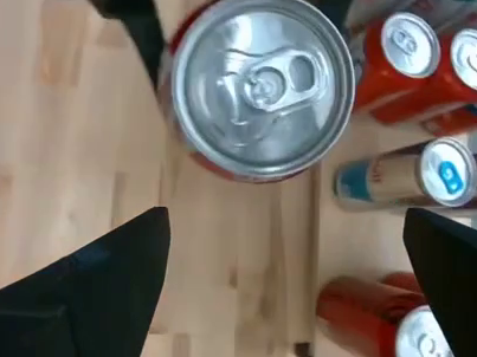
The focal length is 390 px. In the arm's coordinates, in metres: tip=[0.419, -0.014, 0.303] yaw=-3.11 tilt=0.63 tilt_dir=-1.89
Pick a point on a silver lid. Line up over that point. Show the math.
Silver lid: at (260, 80)
Going straight down, the gripper lands at: (198, 243)
Gap right in the image ≈ -0.010 m (measured parallel to the ground, though from here the point appears right of the landing spot)
Gap up in the image ≈ 0.045 m
Image right, in the arm's axes = (cos(yaw), sin(yaw)) = (cos(-3.11), sin(-3.11)) = (-1.000, -0.032)
Image up, in the arm's axes = (-sin(yaw), cos(yaw)) = (0.032, -1.000)
Move = gap right · image right + gap up · image up = -0.010 · (-1.000, -0.032) + 0.045 · (0.032, -1.000) = (0.011, -0.045) m
Goal = tip + move = (0.419, -0.014) + (0.011, -0.045) = (0.430, -0.059) m
Length of the move = √(0.011² + (-0.045)²) = 0.046 m
Lined up before the move (within 0.02 m)? 0.046 ≥ 0.02, so no
